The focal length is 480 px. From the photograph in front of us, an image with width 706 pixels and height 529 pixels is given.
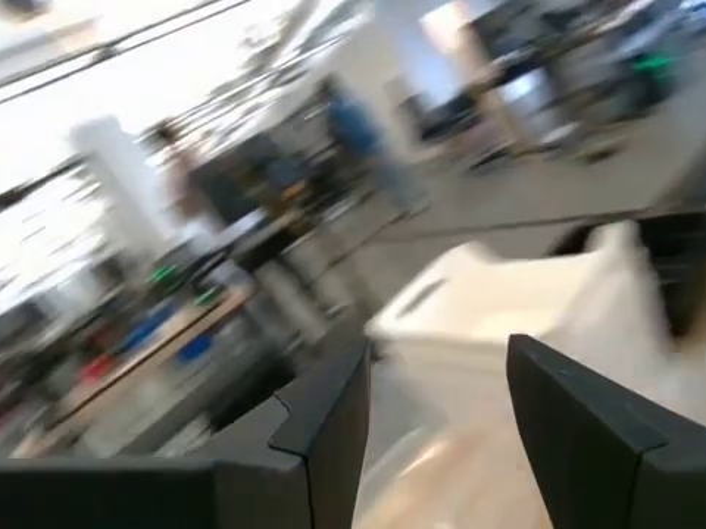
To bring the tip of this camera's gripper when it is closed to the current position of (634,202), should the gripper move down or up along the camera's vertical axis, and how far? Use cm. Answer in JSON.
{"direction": "up", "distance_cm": 38.5}

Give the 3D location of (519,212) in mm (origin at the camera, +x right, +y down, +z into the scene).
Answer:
(1244, -388, 3438)

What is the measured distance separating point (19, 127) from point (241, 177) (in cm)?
205.2

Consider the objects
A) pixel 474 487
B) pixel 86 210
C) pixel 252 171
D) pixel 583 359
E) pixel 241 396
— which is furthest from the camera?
pixel 86 210

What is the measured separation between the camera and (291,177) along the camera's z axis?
9.182 ft

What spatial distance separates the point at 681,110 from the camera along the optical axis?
3.349 m

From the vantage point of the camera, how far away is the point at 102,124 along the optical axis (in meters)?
3.876

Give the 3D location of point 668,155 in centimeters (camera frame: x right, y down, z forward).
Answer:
(204.7, -71.3, 288.4)

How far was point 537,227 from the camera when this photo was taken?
3.080 metres

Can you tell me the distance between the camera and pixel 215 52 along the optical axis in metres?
4.325

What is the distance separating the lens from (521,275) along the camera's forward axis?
0.419m

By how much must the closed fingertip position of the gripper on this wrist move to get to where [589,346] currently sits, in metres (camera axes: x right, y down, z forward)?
(0.130, 0.032, 0.183)

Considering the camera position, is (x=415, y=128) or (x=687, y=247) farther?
(x=415, y=128)

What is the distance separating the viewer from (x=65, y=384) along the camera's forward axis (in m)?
2.462

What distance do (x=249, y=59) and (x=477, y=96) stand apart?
2189 millimetres

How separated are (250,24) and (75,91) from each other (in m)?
1.614

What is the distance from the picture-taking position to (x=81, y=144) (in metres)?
3.796

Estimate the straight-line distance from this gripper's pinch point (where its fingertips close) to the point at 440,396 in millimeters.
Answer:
327

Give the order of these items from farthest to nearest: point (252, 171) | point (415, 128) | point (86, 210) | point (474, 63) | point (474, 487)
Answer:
point (415, 128)
point (474, 63)
point (86, 210)
point (252, 171)
point (474, 487)

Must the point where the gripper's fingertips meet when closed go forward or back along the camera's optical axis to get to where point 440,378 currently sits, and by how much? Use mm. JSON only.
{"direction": "forward", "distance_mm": 280}

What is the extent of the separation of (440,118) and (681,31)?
2.366 m

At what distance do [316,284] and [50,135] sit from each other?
7.302ft

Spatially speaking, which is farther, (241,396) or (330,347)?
(330,347)

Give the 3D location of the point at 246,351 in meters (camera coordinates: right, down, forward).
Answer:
(-0.543, 0.454, 2.524)

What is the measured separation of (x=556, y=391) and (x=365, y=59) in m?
5.349

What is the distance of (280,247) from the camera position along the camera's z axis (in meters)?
2.885

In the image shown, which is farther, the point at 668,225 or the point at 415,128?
the point at 415,128
